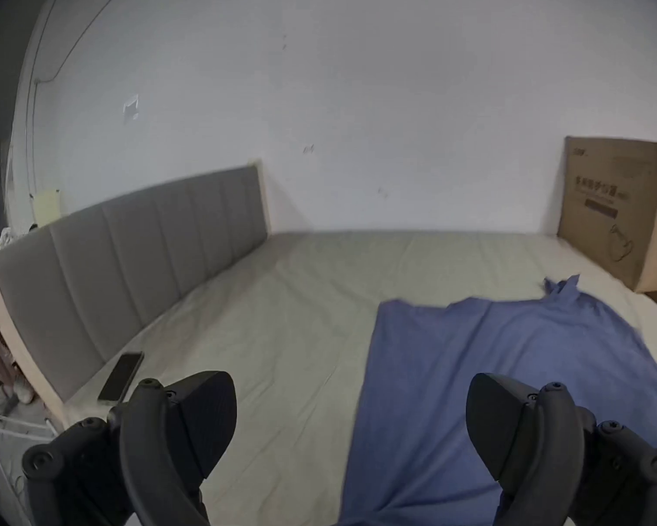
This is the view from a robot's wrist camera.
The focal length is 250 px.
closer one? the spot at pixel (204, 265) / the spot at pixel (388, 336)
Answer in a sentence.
The nearer to the camera, of the spot at pixel (204, 265) and the spot at pixel (388, 336), is the spot at pixel (388, 336).
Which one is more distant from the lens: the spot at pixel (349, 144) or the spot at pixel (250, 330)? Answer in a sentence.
Between the spot at pixel (250, 330) and the spot at pixel (349, 144), the one that lies farther from the camera is the spot at pixel (349, 144).
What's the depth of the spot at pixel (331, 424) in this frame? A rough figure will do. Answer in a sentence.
The spot at pixel (331, 424) appears at a camera distance of 30 cm.
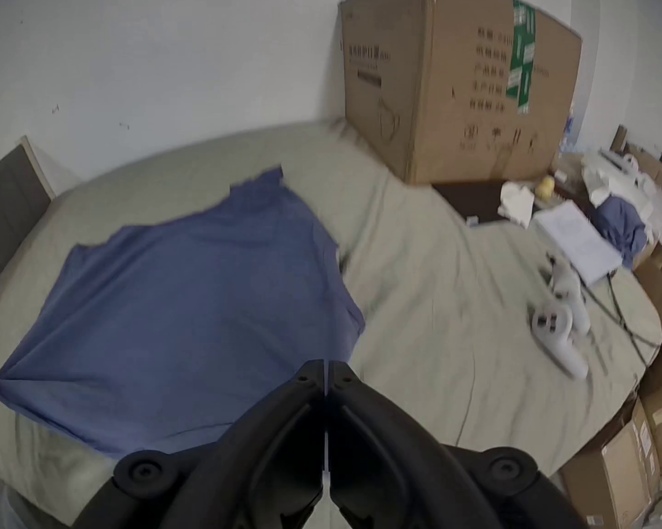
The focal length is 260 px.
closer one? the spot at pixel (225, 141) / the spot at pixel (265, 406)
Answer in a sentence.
The nearer to the camera, of the spot at pixel (225, 141) and the spot at pixel (265, 406), is the spot at pixel (265, 406).
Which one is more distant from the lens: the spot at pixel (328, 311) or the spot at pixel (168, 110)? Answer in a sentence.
Between the spot at pixel (168, 110) and the spot at pixel (328, 311), the one that lies farther from the camera is the spot at pixel (168, 110).
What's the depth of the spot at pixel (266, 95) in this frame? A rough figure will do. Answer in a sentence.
The spot at pixel (266, 95) appears at a camera distance of 85 cm.
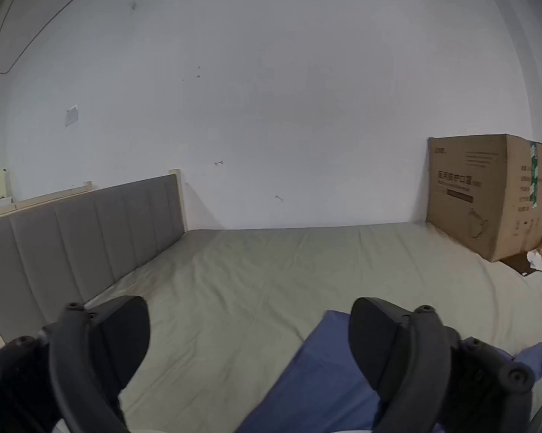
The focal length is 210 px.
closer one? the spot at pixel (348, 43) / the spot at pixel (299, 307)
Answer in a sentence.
The nearer to the camera, of the spot at pixel (348, 43) and the spot at pixel (299, 307), is the spot at pixel (299, 307).
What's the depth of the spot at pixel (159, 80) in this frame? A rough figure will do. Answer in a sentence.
The spot at pixel (159, 80) appears at a camera distance of 105 cm.
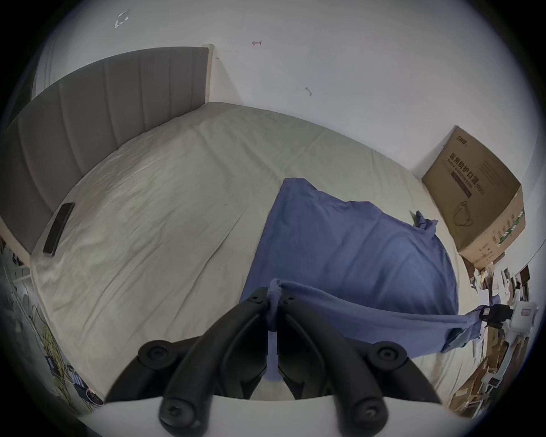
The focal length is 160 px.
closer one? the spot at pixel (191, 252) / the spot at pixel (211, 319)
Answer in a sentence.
The nearer to the camera, of the spot at pixel (191, 252) and the spot at pixel (211, 319), is the spot at pixel (211, 319).
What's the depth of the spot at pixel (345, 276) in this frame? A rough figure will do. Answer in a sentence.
The spot at pixel (345, 276) appears at a camera distance of 24 cm.
